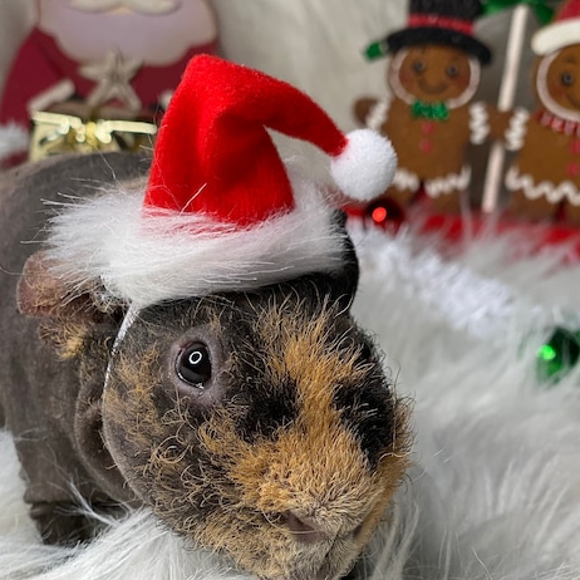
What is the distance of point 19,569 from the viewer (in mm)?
320

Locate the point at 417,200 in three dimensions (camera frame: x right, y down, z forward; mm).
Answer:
(108, -76, 706)

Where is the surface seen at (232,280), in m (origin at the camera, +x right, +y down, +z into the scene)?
(-0.02, 0.00, 0.25)

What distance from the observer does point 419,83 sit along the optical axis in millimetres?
651

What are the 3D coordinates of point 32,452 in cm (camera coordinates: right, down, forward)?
(-10, 6, 33)

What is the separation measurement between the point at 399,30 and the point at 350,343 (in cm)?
44

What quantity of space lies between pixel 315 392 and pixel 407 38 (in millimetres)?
463

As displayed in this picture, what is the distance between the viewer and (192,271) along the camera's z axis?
9.8 inches

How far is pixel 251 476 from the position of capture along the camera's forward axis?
0.75 ft

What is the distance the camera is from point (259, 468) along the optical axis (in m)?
0.23

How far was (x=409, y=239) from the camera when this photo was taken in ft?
2.09

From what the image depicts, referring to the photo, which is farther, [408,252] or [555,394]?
[408,252]

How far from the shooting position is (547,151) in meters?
0.64

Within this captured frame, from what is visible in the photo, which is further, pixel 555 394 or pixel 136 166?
pixel 555 394

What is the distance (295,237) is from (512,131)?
44 centimetres

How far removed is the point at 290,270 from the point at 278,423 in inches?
2.2

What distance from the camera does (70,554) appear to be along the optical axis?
1.06 feet

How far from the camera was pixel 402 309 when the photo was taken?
55cm

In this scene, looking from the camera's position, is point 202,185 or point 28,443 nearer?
point 202,185

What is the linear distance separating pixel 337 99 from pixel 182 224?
0.51 metres

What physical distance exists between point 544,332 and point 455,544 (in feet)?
0.74

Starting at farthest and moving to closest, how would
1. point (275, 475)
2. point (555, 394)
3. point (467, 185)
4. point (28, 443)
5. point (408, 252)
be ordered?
point (467, 185) → point (408, 252) → point (555, 394) → point (28, 443) → point (275, 475)

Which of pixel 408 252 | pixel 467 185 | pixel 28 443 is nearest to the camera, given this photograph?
pixel 28 443
